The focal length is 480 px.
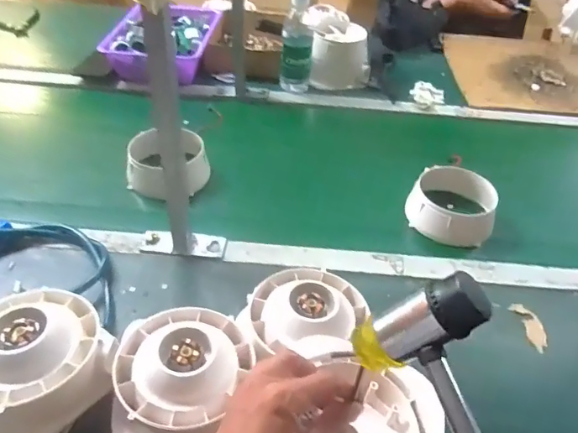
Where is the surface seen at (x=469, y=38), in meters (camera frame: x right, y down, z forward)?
(0.447, -0.442, 1.200)

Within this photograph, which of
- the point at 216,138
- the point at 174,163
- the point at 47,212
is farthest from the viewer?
the point at 216,138

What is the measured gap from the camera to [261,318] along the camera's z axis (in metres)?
0.508

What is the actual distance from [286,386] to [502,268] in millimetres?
437

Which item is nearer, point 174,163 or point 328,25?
point 174,163

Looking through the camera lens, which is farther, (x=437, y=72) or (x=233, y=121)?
(x=437, y=72)

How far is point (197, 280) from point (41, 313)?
217mm

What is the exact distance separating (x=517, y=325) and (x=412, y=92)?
0.553 meters

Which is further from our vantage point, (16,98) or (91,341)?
(16,98)

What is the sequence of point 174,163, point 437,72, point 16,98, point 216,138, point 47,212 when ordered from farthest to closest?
point 16,98, point 437,72, point 216,138, point 47,212, point 174,163

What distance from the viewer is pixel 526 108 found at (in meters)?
0.959

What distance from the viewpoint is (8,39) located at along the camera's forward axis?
1.283 metres

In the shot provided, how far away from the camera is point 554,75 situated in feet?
3.496

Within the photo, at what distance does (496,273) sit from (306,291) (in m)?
0.287

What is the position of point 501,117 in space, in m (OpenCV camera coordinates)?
(0.420, -0.197, 0.958)

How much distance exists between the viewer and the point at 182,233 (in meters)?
0.617

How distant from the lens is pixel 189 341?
17.84 inches

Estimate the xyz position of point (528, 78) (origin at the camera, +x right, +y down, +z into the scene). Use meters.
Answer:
(0.527, -0.303, 1.063)

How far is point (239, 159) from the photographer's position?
966 millimetres

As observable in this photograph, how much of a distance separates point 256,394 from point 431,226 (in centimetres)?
43.2

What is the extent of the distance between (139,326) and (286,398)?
0.226 m

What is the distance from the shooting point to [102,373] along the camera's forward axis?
0.461 meters

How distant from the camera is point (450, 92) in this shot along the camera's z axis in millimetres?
1012
